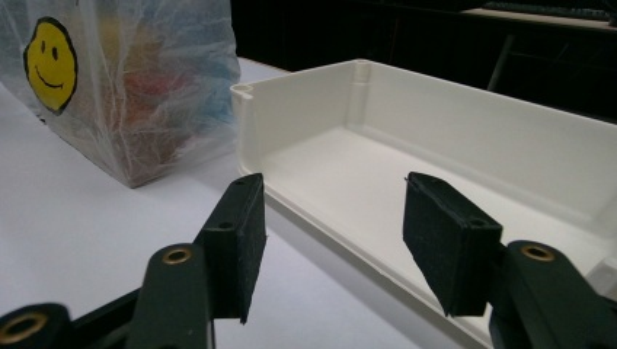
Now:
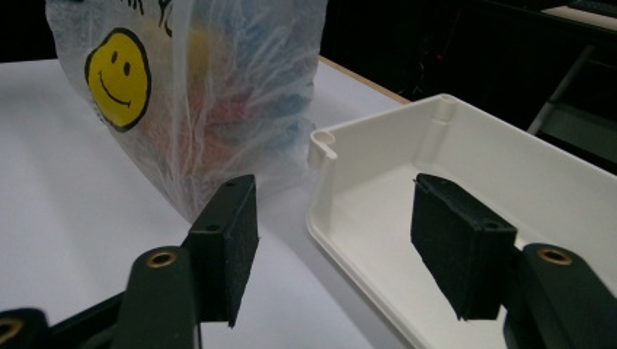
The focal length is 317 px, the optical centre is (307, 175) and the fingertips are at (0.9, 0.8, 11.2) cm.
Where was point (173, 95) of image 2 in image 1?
[90, 59]
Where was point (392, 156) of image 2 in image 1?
[321, 117]
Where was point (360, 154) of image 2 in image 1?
[286, 112]
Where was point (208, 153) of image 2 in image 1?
[131, 102]
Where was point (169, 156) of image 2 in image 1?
[96, 116]
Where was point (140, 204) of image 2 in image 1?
[78, 178]
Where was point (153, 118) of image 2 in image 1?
[81, 90]
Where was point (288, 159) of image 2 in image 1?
[222, 124]
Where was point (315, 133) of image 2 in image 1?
[234, 86]
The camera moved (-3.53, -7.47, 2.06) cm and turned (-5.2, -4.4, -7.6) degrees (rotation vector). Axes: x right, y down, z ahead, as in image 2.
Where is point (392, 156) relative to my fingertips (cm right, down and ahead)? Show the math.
Same point in image 1: (321, 117)
Lens distortion: small
Corrected for the turn = (321, 117) rotated by (5.2, 4.4, 7.6) degrees = (356, 90)
Disparity in y = 90 - 156 = -66 px
Pixels from centre = 90 - 175 = -85 px
Depth = (focal length * move down - pixels from centre * move ahead) / disparity = (317 * (-7.47) - (-85) * 2.06) / (-66) = (-2367.99 - (-175.1)) / (-66) = -2192.89 / (-66) = 33.2 cm
Right of the camera = (x - centre x) * depth / focal length = (392 - 307) * 33.2 / 317 = 8.9 cm
Down from the camera = (y - centre y) * depth / focal length = (156 - 175) * 33.2 / 317 = -2.0 cm
From the fingertips = (right, down, depth) - fingertips = (8.9, -2.0, 33.2) - (0.9, 0.8, 11.2) = (8.0, -2.8, 22.0) cm
Between the fingers? no
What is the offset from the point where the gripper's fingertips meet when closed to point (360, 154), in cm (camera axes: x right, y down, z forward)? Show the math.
Same point in image 1: (286, 112)
Lens distortion: small
Corrected for the turn = (286, 112) rotated by (5.2, 4.4, 7.6) degrees = (321, 81)
Disparity in y = 81 - 154 = -73 px
Pixels from centre = 81 - 175 = -94 px
Depth = (focal length * move down - pixels from centre * move ahead) / disparity = (317 * (-7.47) - (-94) * 2.06) / (-73) = (-2367.99 - (-193.64)) / (-73) = -2174.35 / (-73) = 29.8 cm
Right of the camera = (x - centre x) * depth / focal length = (360 - 307) * 29.8 / 317 = 5.0 cm
Down from the camera = (y - centre y) * depth / focal length = (154 - 175) * 29.8 / 317 = -2.0 cm
From the fingertips = (right, down, depth) - fingertips = (5.0, -2.0, 29.8) - (0.9, 0.8, 11.2) = (4.1, -2.8, 18.6) cm
Between the fingers? no
